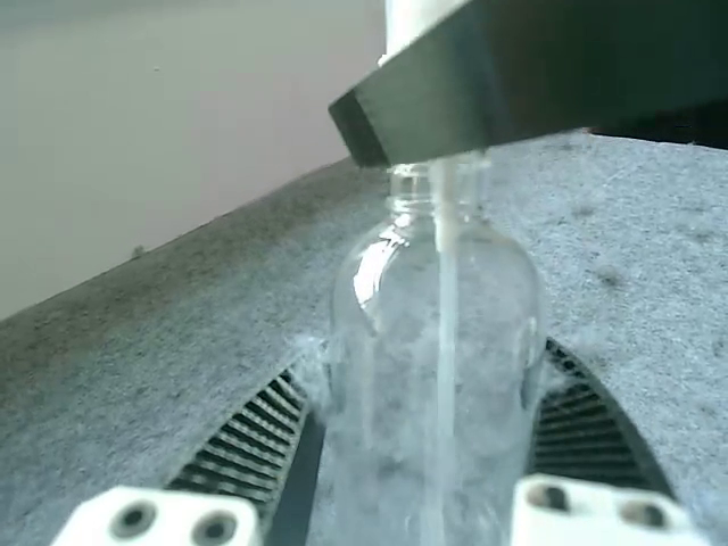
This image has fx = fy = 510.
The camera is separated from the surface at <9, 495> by 26.8 centimetres.
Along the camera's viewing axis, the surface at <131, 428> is 29.9 centimetres out.
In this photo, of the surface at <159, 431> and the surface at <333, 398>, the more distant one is the surface at <159, 431>.
